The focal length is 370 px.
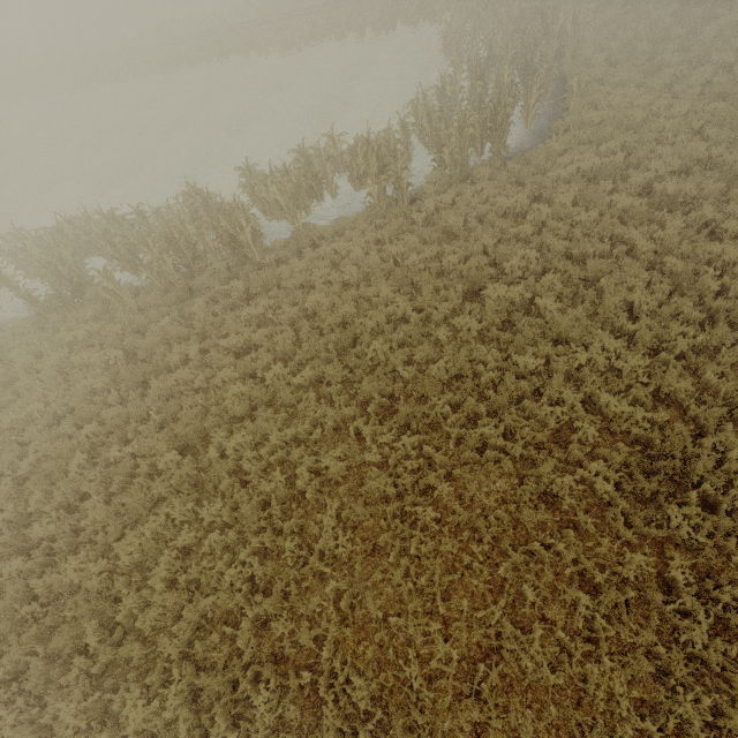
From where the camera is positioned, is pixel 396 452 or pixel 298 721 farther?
pixel 396 452

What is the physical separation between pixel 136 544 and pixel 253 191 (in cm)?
1141

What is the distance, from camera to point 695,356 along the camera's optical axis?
294 inches

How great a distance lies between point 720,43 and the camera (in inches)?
536

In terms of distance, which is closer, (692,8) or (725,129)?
(725,129)

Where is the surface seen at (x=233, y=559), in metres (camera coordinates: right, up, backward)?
(-2.56, -3.61, -6.98)

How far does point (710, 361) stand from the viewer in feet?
22.6

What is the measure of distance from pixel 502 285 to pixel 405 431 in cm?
426

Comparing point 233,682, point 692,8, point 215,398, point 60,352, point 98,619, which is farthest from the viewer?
point 692,8

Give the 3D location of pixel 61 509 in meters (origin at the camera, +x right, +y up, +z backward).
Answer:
(-6.96, -3.17, -8.35)

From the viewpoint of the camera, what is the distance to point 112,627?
6.73m

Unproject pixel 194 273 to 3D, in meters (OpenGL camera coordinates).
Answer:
(-5.71, 3.11, -12.06)

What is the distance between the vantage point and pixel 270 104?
22297 millimetres

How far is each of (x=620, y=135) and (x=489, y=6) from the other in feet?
42.9

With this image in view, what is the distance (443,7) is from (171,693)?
34.6 metres

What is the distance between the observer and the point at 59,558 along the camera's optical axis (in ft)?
25.3

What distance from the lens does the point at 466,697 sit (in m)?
5.27

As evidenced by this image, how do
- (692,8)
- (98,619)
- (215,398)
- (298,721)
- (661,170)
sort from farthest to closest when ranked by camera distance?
1. (692,8)
2. (661,170)
3. (215,398)
4. (98,619)
5. (298,721)

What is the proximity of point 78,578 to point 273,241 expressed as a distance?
32.1 ft

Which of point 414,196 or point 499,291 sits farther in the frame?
point 414,196

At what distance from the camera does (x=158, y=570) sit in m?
6.77

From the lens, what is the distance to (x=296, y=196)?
13.0m

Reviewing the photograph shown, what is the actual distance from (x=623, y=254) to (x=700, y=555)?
700 cm
